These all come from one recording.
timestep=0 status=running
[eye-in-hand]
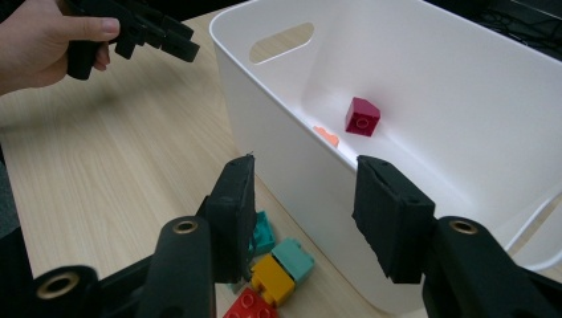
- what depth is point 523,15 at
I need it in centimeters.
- roughly 187.4 cm
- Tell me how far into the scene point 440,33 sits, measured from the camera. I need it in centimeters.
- roughly 25.2 cm
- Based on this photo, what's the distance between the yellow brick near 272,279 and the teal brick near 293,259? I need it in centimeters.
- roughly 2.3 cm
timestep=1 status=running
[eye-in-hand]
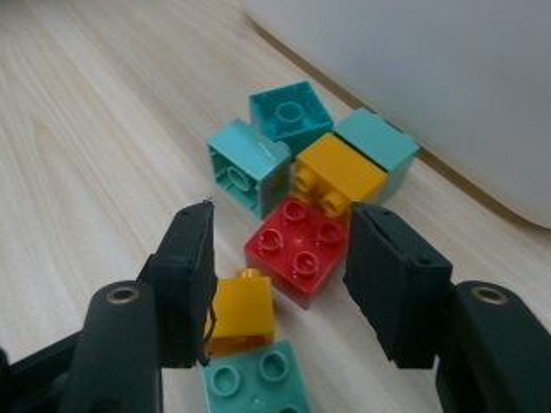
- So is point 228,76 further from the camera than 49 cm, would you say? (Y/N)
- N
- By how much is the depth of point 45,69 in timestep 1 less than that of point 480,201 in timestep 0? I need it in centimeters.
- 5.0 cm
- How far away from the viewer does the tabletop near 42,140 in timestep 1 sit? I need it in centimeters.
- roughly 19.9 cm
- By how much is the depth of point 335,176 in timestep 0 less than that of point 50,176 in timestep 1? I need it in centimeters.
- 2.6 cm
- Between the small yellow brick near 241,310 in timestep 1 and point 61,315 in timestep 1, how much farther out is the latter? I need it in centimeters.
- roughly 2.6 cm
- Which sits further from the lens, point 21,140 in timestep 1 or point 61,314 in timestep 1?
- point 21,140 in timestep 1
